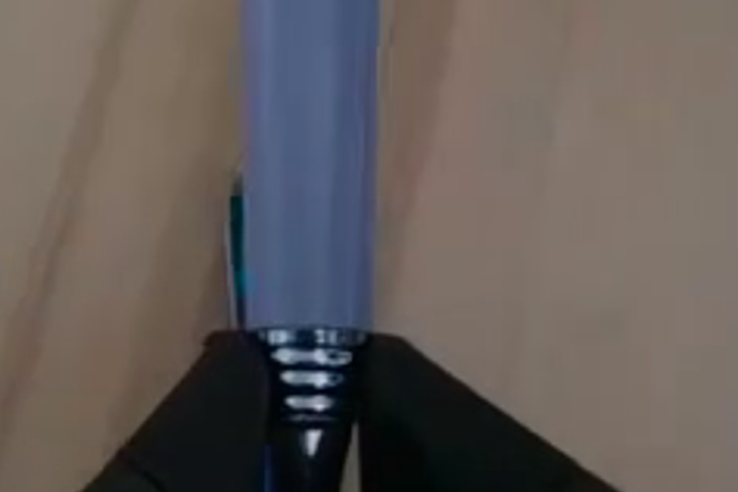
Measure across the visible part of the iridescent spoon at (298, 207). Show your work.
Physical size: about 1.3 cm
Opposite edges: (247, 208), (371, 206)
Size in pixels = sqrt((371 - 247)^2 + (208 - 206)^2) = 124 px
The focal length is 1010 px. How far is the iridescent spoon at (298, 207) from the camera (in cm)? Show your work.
Distance = focal length * physical size / size in pixels = 1010 * 1.3 / 124 = 10.6 cm
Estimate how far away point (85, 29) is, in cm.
15.7
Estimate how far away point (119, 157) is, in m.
0.152
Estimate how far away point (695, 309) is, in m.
0.152
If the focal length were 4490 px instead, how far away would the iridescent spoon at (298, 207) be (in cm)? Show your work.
Distance = focal length * physical size / size in pixels = 4490 * 1.3 / 124 = 47.1 cm
